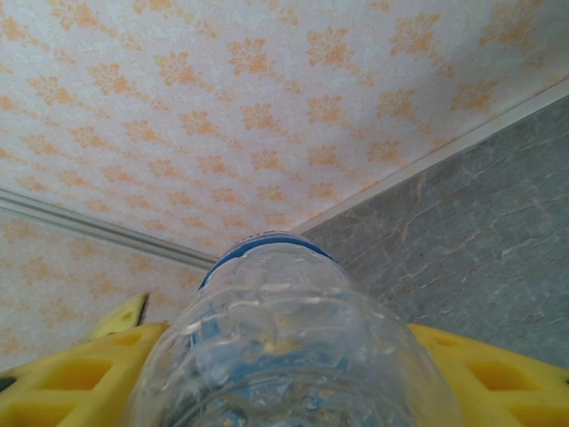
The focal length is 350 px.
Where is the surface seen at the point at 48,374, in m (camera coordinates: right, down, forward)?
(-0.045, 0.031, 0.065)

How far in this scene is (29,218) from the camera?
2.345 ft

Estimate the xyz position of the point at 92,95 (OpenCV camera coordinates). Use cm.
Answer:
(-27.1, -15.9, 47.6)

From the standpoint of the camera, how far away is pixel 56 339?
2.195 ft

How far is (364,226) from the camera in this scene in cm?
56.4

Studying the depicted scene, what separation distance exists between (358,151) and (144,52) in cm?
32.5

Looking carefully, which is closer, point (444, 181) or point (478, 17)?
point (478, 17)

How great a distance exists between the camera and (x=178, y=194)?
2.225ft

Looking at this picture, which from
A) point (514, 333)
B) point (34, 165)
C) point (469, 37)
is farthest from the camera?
point (34, 165)

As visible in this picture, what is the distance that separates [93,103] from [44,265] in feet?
1.334

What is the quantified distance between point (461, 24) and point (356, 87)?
13.1cm

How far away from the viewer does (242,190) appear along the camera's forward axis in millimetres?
656

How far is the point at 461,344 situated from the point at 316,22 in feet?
1.229

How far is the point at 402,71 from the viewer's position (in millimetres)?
417

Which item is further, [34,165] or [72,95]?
[34,165]

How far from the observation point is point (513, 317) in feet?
1.140

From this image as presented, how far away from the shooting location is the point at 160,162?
0.595 meters
